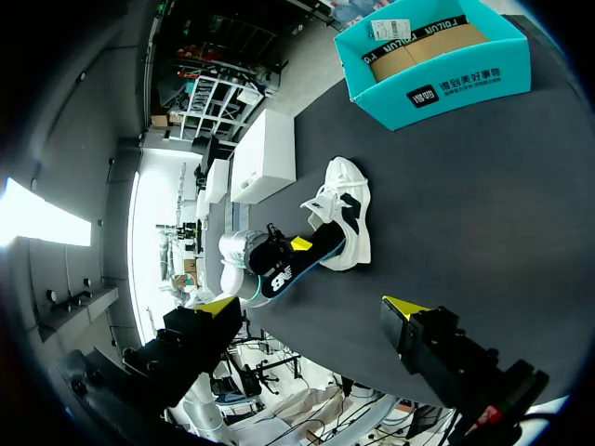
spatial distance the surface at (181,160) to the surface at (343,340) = 5217 mm.
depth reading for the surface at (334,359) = 518 mm.
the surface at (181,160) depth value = 3913 mm.
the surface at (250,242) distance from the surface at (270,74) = 3526 mm.
